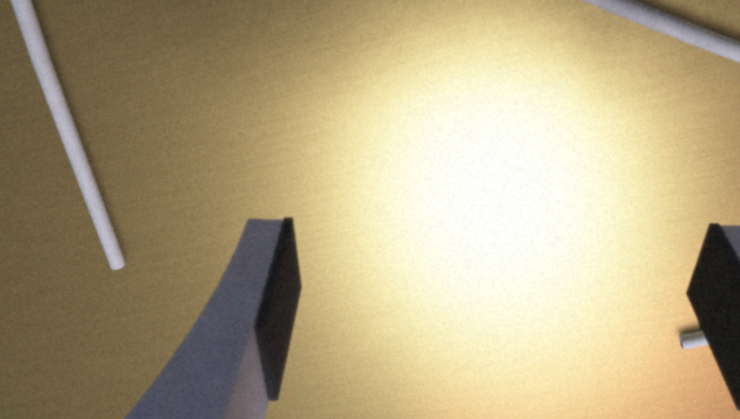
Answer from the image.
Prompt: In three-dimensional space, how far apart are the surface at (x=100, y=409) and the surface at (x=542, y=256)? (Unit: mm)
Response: That's roughly 140 mm.

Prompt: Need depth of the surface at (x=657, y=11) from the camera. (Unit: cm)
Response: Estimated at 13.2 cm.

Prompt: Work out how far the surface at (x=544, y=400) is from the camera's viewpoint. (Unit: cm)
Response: Its depth is about 19.4 cm.

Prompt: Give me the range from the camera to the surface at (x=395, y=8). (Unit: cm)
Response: Looks like 13.9 cm.

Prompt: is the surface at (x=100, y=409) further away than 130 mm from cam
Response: Yes

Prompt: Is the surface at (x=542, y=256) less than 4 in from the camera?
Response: No

